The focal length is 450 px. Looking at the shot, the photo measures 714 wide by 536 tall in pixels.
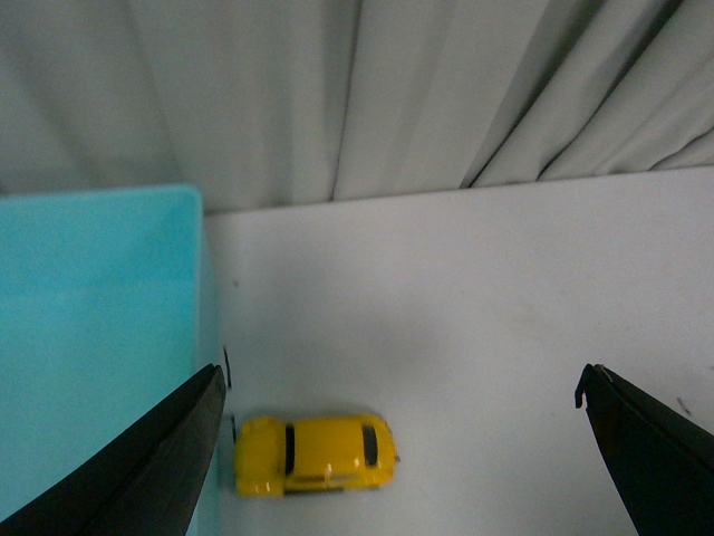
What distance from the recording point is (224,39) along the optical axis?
264 millimetres

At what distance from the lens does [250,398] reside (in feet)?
1.05

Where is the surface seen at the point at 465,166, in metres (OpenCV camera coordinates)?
(0.103, -0.101, 0.419)

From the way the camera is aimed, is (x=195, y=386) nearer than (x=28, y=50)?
Yes

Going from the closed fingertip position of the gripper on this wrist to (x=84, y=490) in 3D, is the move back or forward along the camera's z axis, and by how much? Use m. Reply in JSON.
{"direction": "back", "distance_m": 0.038}

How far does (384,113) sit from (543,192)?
225 millimetres

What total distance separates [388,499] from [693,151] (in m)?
0.48

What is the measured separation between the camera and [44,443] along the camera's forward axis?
28.6cm

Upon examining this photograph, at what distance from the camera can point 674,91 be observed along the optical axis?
36.7cm

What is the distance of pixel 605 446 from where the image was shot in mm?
92

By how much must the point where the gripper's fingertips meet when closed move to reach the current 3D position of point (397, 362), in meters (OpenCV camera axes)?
(0.023, 0.047, 0.247)

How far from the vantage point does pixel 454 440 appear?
32.2 centimetres

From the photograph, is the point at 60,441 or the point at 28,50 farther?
the point at 60,441

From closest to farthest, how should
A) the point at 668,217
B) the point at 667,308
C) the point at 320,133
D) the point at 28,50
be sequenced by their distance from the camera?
1. the point at 28,50
2. the point at 320,133
3. the point at 667,308
4. the point at 668,217

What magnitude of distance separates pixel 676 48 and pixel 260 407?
0.40 m

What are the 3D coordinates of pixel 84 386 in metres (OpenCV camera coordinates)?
(-0.190, 0.078, 0.308)

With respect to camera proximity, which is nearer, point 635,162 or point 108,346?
point 108,346

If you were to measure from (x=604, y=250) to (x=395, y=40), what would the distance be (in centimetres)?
29.7

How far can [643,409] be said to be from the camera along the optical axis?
0.08 meters

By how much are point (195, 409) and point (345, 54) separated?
10.92 inches

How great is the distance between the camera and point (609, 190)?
1.578ft

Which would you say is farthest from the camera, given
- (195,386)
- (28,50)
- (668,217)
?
(668,217)

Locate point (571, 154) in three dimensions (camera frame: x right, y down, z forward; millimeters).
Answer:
(212, -118, 437)

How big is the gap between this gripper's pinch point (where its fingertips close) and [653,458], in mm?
51

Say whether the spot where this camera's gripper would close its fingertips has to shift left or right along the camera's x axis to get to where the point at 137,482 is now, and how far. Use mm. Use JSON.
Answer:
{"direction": "left", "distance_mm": 42}

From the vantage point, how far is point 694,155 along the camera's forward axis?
48.6cm

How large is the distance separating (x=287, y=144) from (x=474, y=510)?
300mm
